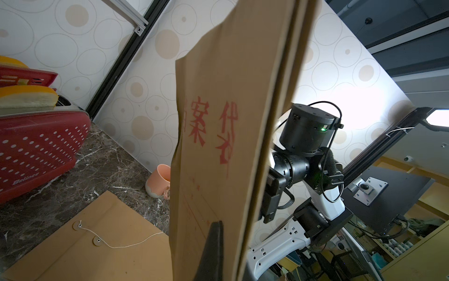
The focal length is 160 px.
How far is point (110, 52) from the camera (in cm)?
59.9
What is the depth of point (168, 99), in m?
0.69
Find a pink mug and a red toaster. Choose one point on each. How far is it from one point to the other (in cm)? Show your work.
Pink mug: at (159, 180), depth ≈ 56.4 cm
Red toaster: at (36, 150), depth ≈ 29.6 cm
Offset in the image plane ≈ 17.3 cm
Depth offset = 56.4 - 29.6 = 26.8 cm
Total distance = sqrt(offset in the image plane^2 + depth offset^2) = sqrt(17.3^2 + 26.8^2) = 31.9 cm
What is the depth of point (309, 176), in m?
0.27
